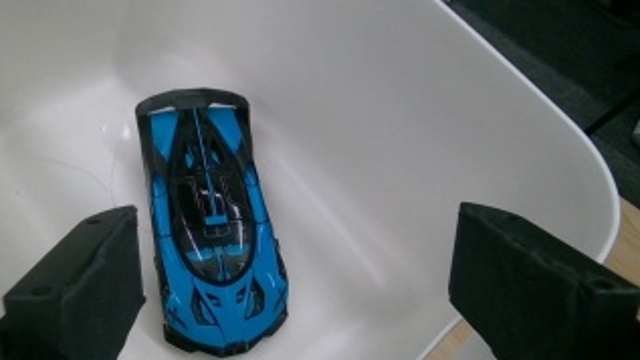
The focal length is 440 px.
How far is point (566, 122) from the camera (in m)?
0.158
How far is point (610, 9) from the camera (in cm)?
159.7
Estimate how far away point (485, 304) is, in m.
0.085
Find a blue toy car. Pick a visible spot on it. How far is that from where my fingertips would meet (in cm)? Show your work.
Where the fingertips would meet: at (294, 223), depth ≈ 11.2 cm
Blue toy car: at (221, 263), depth ≈ 22.9 cm
Ahead = object depth − fingertip depth = 22.9 − 11.2 = 11.7 cm
Right of the fingertips ≈ -2.9 cm
Down from the fingertips ≈ 2.8 cm
Straight-line distance = √(ahead² + right² + down²) = √(11.7² + (-2.9)² + 2.8²) = 12.4 cm
